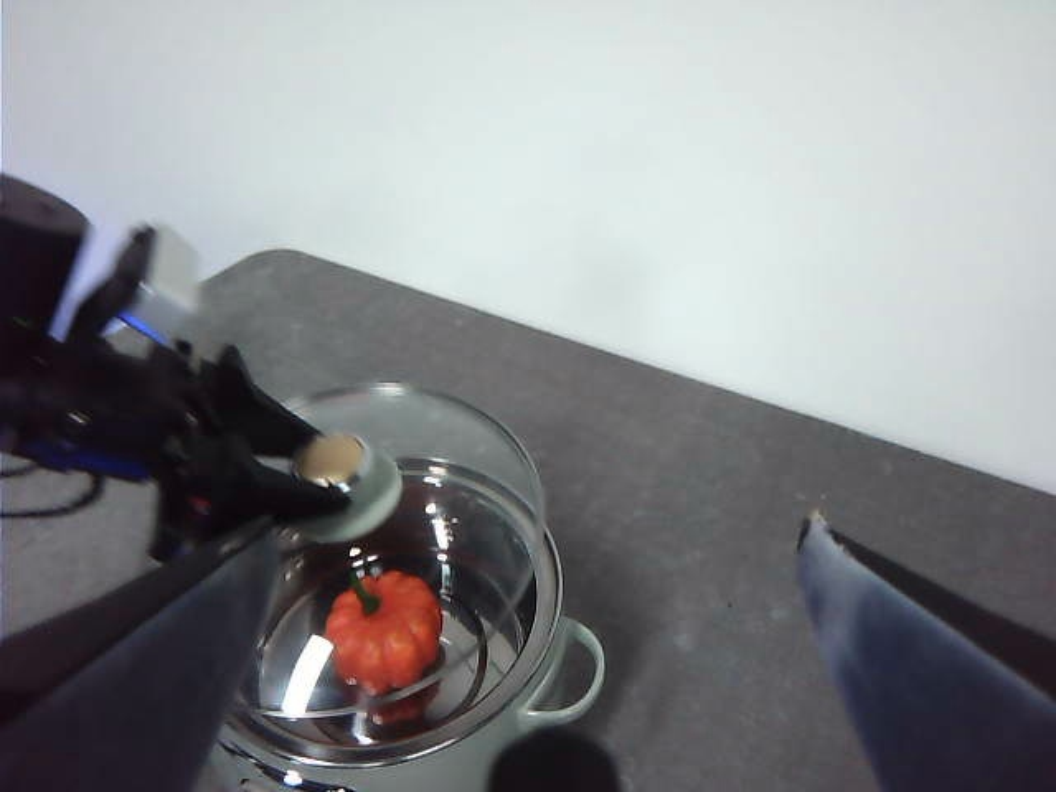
> In the real world, how wide is the small orange-red pumpkin at (383, 627)? (in inches) A rough figure will do. Reply in plain English.
Around 3 inches, I'd say.
> How far do you reckon the small orange-red pumpkin at (383, 627) is from the pot at (545, 660)? (in inches) A rough figure will do. Reply in plain English.
5 inches or so.
> Could you estimate how far the pot at (545, 660) is from the camera? (in inches) A rough figure will do. Reply in plain English.
Somewhere near 18 inches.
